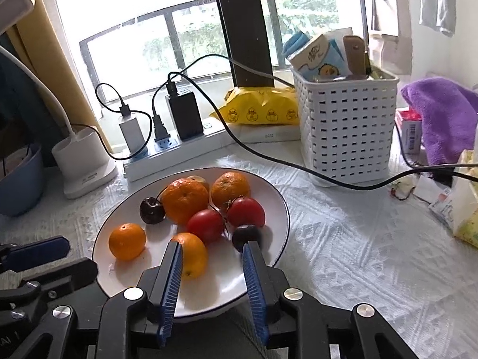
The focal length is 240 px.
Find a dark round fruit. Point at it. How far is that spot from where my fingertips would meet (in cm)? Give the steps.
Where the fingertips would meet: at (214, 251), depth ≈ 12.9 cm
Dark round fruit: at (150, 209), depth ≈ 24.0 cm
Ahead = object depth - fingertip depth = 24.0 - 12.9 = 11.1 cm
Right of the fingertips ≈ -6.3 cm
Down from the fingertips ≈ -1.0 cm
Total distance = √(ahead² + right² + down²) = √(11.1² + (-6.3)² + (-1.0)²) = 12.8 cm
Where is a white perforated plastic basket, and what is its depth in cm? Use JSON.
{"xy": [346, 118], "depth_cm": 19.5}
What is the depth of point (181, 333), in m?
0.153
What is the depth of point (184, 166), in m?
0.345
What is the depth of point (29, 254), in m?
0.139
